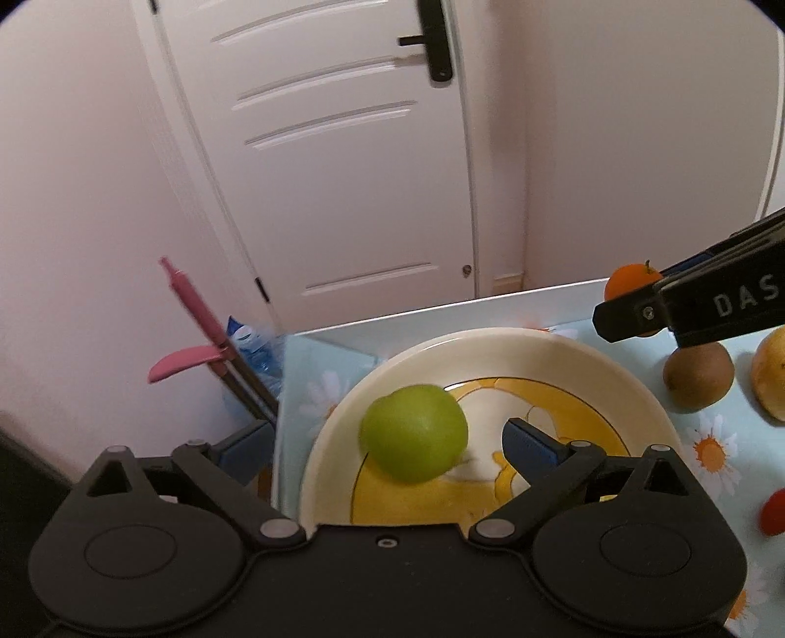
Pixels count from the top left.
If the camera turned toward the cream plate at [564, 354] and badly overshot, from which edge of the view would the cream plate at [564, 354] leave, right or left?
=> Left.
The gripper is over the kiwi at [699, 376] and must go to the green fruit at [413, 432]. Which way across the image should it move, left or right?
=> Left.
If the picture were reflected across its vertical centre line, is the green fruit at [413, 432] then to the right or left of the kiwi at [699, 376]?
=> Right.
